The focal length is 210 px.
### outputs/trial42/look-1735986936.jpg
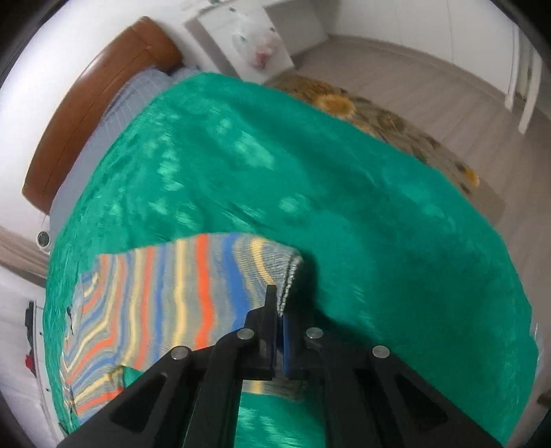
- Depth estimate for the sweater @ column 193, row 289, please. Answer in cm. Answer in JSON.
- {"estimate_cm": 15.8}
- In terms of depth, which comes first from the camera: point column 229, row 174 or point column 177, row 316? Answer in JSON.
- {"estimate": "point column 177, row 316"}
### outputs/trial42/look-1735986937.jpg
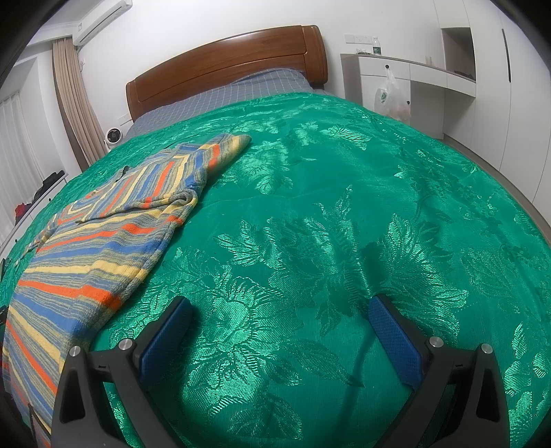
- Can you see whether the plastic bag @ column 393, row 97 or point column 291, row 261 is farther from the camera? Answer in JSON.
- {"estimate": "plastic bag @ column 393, row 97"}
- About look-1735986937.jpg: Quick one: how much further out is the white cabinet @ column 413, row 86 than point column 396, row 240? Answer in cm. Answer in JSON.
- {"estimate_cm": 97.3}
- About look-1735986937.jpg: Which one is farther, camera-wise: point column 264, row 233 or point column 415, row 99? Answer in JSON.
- {"estimate": "point column 415, row 99"}
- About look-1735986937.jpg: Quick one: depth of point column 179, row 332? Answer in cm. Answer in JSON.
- {"estimate_cm": 8.3}
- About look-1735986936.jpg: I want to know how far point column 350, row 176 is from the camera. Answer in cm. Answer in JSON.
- {"estimate_cm": 15.1}
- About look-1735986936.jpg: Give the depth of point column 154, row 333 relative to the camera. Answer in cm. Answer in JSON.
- {"estimate_cm": 16.1}
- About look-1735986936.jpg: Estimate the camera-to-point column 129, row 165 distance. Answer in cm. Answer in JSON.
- {"estimate_cm": 35.6}
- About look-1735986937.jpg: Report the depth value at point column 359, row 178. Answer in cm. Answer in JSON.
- {"estimate_cm": 16.3}
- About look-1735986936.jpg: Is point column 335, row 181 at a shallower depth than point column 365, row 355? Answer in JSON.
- {"estimate": false}
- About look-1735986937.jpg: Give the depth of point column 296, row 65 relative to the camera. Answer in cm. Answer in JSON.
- {"estimate_cm": 127.7}
